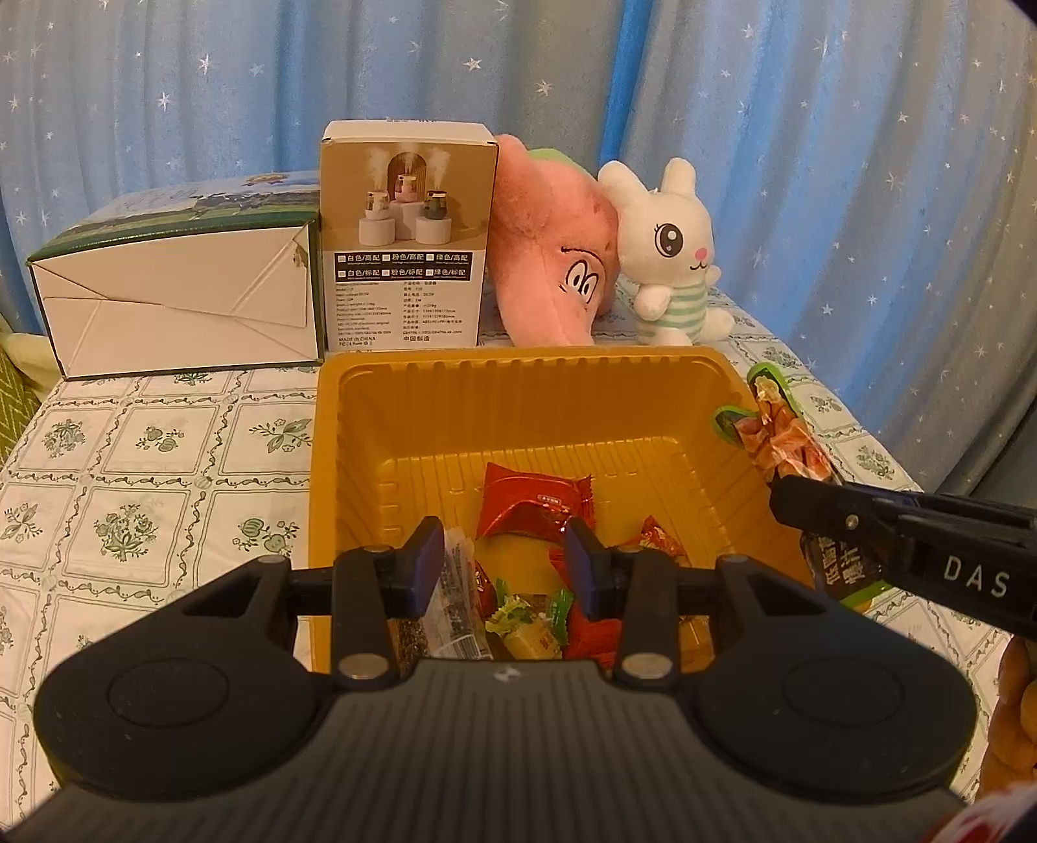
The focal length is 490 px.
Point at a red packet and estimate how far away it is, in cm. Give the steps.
Position in the image: (535, 510)
Endpoints: (482, 499), (594, 514)
Apparent size = sqrt((594 - 482)^2 + (514 - 499)^2) = 113 px
Real size ≈ 6.3 cm
Distance from the camera = focal length * real size / apparent size = 490 * 6.3 / 113 = 27.3 cm
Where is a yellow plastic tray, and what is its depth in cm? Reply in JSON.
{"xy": [519, 377], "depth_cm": 29.5}
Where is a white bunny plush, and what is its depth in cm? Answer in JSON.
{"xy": [675, 260], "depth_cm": 38.7}
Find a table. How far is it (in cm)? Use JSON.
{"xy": [130, 493], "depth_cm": 24.7}
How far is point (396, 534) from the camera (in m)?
0.263
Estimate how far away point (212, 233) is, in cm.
29.0
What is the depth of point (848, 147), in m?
0.529
